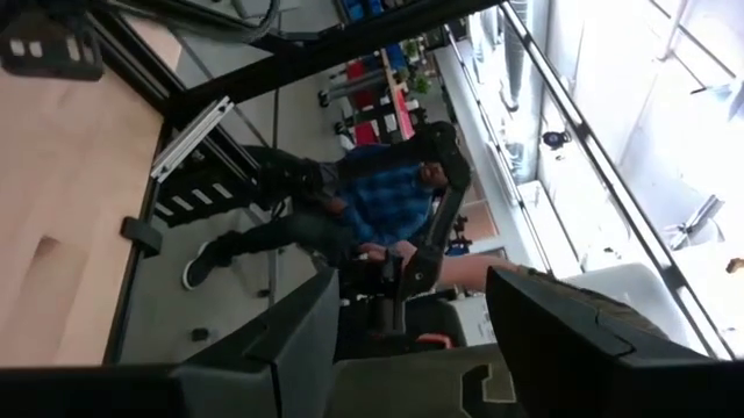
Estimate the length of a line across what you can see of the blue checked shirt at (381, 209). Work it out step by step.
Real size ≈ 45.6 cm
Endpoints: (344, 221), (432, 194)
Apparent size = √((432 - 344)² + (221 - 194)²) = 92 px
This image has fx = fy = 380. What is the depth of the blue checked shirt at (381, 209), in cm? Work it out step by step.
Distance from the camera = focal length × real size / apparent size = 380 × 45.6 / 92 = 188.3 cm
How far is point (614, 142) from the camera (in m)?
3.256
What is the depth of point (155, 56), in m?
0.546
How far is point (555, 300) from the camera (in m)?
0.080
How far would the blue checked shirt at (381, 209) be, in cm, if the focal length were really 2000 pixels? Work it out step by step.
Distance from the camera = focal length × real size / apparent size = 2000 × 45.6 / 92 = 991.3 cm
